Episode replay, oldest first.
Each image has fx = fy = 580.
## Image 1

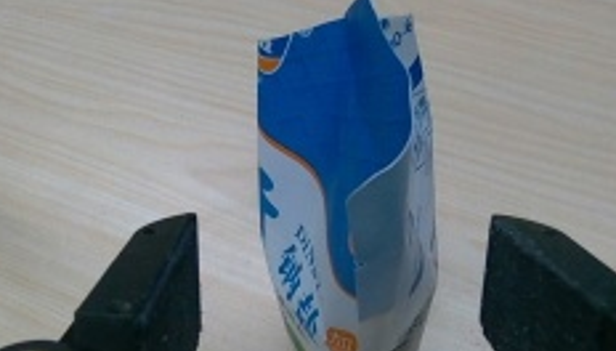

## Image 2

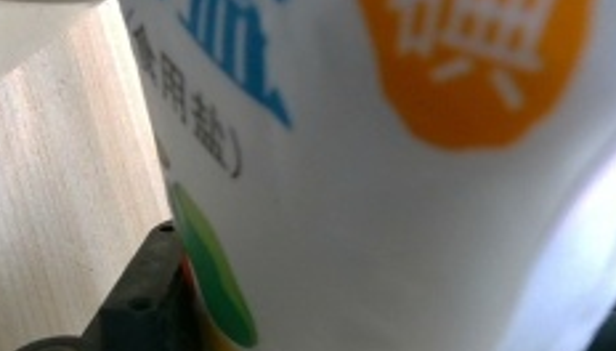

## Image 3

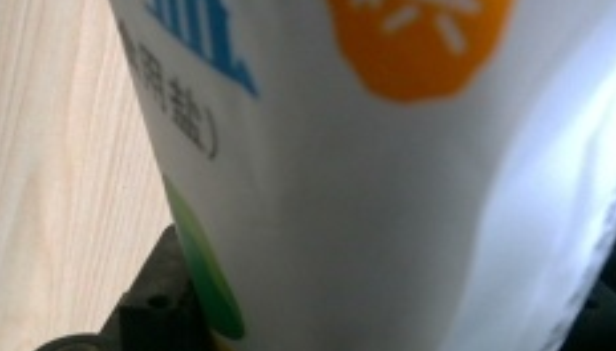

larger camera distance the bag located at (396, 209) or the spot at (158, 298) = the spot at (158, 298)
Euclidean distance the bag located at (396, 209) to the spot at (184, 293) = 4 centimetres
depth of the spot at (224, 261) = 7 centimetres
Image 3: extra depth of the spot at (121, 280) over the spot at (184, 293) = 22 centimetres
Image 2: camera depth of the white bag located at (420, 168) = 5 centimetres
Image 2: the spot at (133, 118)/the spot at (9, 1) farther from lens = the spot at (133, 118)
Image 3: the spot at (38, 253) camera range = 23 centimetres
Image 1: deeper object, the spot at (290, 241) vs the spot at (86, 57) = the spot at (86, 57)
